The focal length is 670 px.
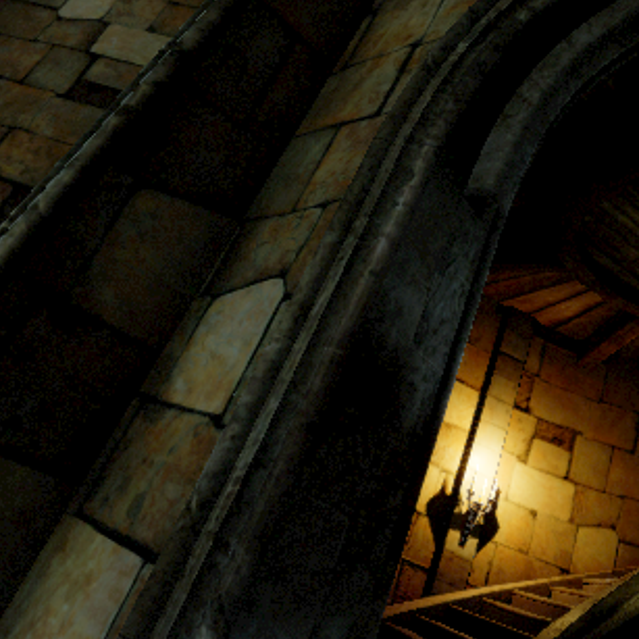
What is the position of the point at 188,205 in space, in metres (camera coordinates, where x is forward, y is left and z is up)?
(2.75, 0.53, 0.49)

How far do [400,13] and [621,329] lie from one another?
22.9ft

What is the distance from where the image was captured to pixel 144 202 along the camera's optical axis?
2.64 m

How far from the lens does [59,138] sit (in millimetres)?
5188

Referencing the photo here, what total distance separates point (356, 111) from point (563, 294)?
747cm

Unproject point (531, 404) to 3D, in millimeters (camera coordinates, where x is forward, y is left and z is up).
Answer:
(10319, -3332, -1255)

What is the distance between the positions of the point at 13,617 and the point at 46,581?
15 cm

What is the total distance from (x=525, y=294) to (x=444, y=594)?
14.1 ft

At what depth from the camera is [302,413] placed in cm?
190

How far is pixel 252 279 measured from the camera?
255 cm

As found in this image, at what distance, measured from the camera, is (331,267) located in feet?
7.04

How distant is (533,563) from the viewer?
9.75 m

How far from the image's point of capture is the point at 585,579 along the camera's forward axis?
29.9 ft

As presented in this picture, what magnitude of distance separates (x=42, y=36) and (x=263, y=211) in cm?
412

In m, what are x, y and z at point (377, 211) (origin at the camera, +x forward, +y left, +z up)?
(2.19, -0.20, 0.37)

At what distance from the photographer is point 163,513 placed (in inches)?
83.8

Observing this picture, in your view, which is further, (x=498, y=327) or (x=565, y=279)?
(x=498, y=327)

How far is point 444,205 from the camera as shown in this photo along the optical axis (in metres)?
2.32

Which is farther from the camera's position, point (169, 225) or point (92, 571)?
point (169, 225)

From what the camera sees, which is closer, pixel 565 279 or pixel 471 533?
pixel 565 279

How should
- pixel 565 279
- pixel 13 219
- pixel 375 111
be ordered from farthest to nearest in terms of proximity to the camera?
pixel 565 279 → pixel 13 219 → pixel 375 111

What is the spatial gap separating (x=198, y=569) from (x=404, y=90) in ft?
5.56

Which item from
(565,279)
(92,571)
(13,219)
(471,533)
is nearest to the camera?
(92,571)
